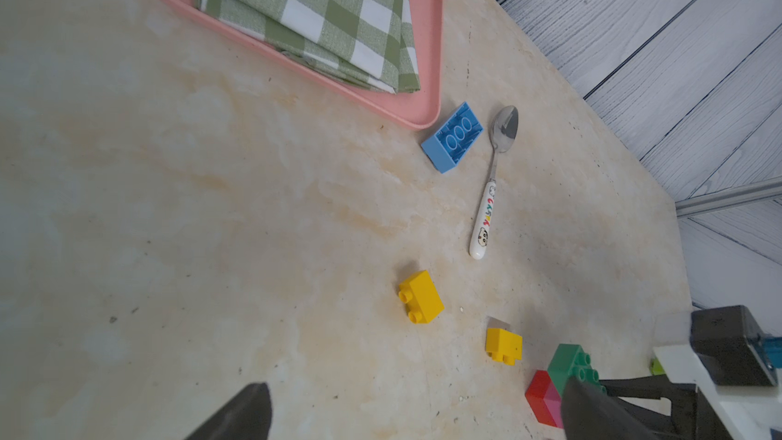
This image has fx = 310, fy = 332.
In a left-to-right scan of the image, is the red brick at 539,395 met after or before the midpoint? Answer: after
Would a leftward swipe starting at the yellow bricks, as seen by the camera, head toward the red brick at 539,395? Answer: no
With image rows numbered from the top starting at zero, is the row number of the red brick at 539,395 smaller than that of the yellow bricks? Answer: no
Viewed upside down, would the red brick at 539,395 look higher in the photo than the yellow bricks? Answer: yes
